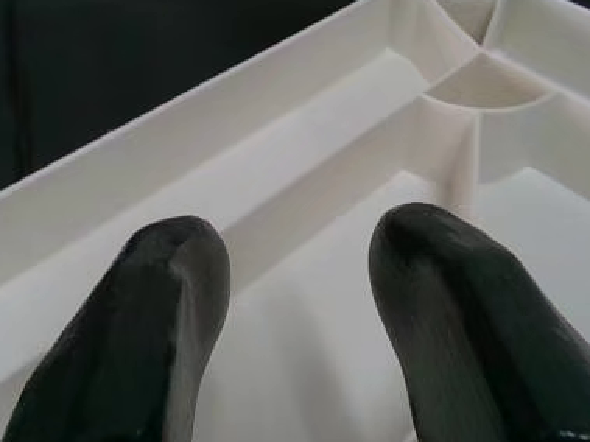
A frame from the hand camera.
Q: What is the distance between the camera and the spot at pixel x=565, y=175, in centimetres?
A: Roughly 23.3 centimetres from the viewpoint.
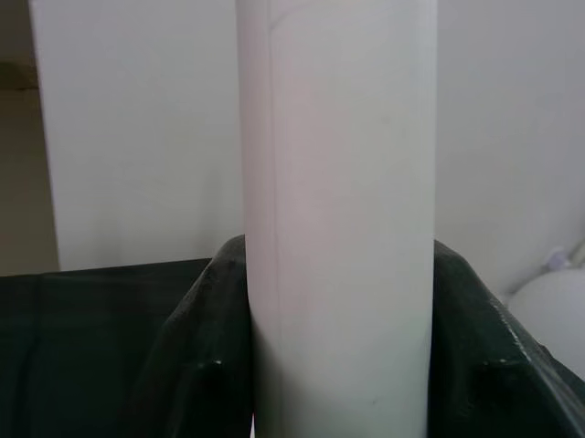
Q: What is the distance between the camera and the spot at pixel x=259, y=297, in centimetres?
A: Roughly 6.4 centimetres from the viewpoint.
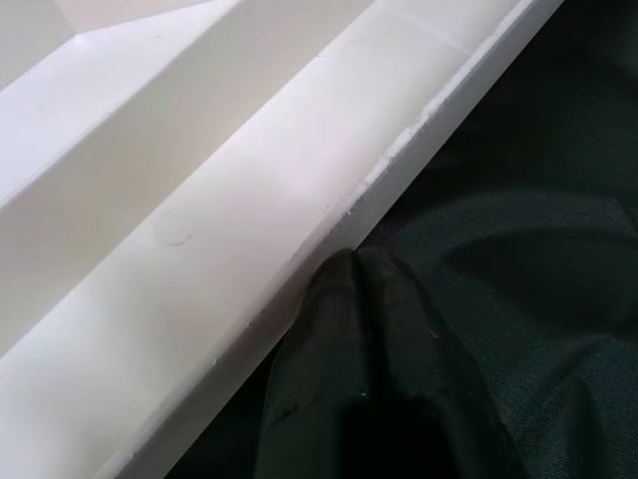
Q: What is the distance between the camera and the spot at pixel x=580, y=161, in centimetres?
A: Roughly 12.5 centimetres from the viewpoint.
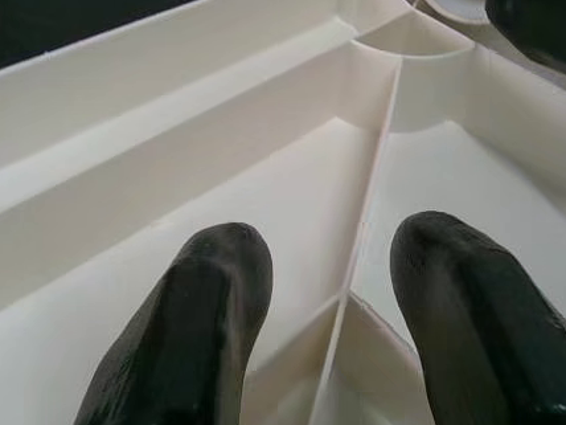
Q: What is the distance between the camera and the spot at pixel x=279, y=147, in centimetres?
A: Roughly 19.4 centimetres from the viewpoint.
